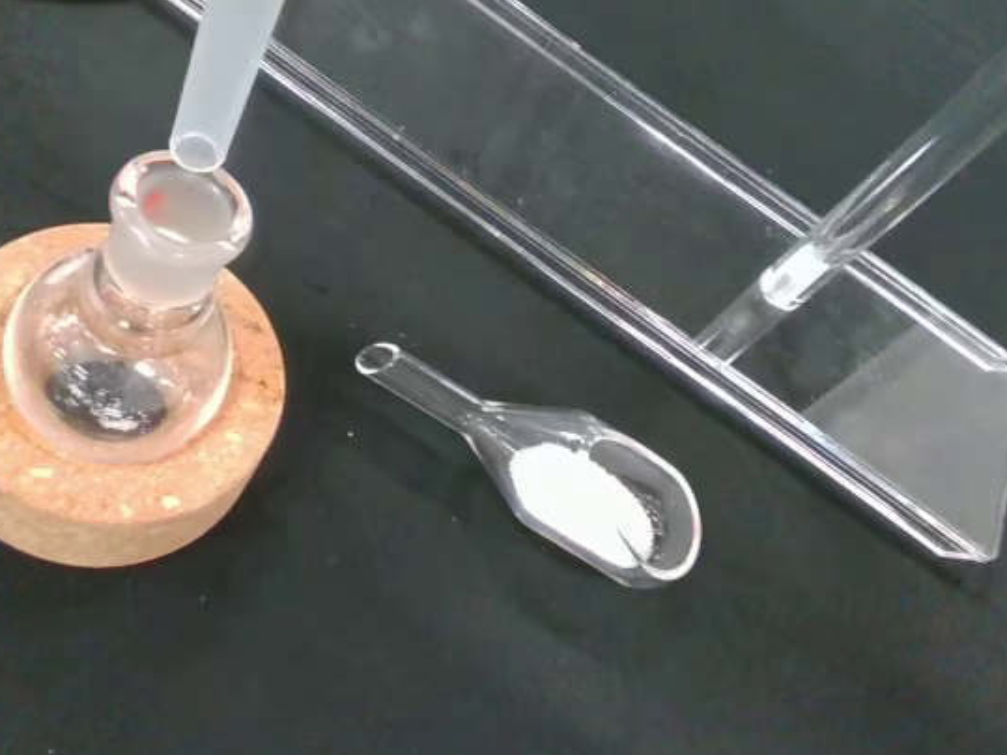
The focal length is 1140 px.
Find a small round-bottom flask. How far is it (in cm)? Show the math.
Position in the image: (116, 342)
Edge pixels: (23, 291), (224, 321)
Size in pixels = √((224 − 23)² + (321 − 291)²) = 203 px
True size ≈ 4.5 cm
Depth = focal length × true size ÷ size in pixels = 1140 × 4.5 ÷ 203 = 25.3 cm
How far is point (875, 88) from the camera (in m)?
0.50
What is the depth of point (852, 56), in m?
0.51
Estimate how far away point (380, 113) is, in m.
0.38
